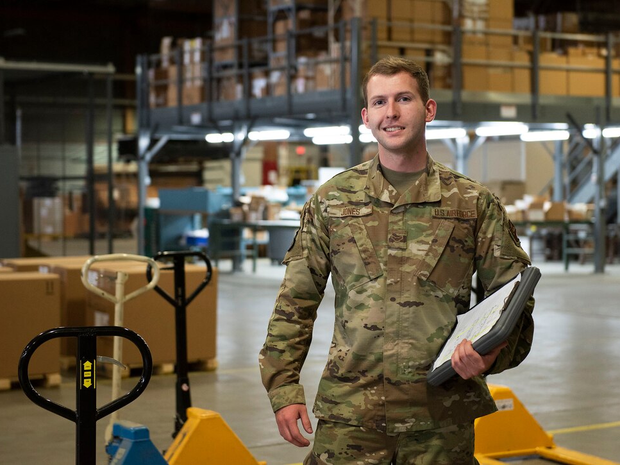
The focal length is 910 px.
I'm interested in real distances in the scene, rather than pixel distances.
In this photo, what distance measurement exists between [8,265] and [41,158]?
18568 millimetres

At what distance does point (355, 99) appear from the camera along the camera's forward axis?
13622 millimetres

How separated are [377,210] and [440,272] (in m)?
0.24

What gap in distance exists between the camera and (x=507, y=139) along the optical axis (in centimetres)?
2672

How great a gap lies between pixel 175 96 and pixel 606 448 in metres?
14.3

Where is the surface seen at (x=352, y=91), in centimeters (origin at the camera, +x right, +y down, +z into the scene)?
(63, -211, 1365)

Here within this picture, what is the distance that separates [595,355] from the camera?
8.32m

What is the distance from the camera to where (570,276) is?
52.7 feet

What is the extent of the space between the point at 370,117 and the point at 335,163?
28000 millimetres

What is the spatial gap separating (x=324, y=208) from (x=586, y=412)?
417 centimetres

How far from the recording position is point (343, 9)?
14217mm

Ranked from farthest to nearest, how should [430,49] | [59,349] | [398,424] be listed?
[430,49]
[59,349]
[398,424]

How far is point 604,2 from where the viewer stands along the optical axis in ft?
77.3

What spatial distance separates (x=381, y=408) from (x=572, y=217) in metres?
15.0

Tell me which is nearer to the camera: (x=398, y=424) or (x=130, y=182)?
(x=398, y=424)

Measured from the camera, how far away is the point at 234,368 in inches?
305

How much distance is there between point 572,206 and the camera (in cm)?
1712

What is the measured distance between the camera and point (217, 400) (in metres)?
6.50

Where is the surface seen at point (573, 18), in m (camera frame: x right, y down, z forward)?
(4.89, -3.96, 16.95)

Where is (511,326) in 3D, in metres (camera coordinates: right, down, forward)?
(0.47, 0.22, 2.13)

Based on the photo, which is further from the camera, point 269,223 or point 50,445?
point 269,223

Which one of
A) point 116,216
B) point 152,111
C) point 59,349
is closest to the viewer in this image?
point 59,349

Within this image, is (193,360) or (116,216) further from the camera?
(116,216)
